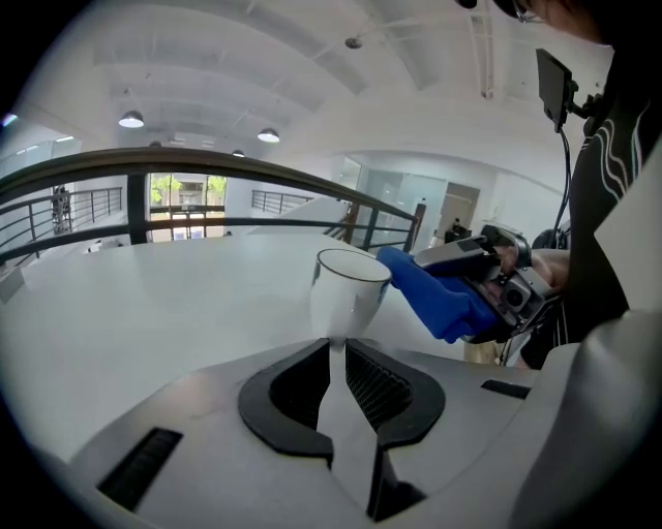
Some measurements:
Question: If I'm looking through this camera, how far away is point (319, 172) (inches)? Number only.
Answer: 158.3

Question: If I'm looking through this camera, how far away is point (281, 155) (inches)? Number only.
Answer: 185.0

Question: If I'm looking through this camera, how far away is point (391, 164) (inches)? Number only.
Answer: 152.3

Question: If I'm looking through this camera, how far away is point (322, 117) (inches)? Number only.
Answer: 130.8

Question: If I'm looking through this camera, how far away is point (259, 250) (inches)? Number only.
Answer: 15.7

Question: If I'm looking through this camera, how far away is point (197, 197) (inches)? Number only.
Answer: 182.6

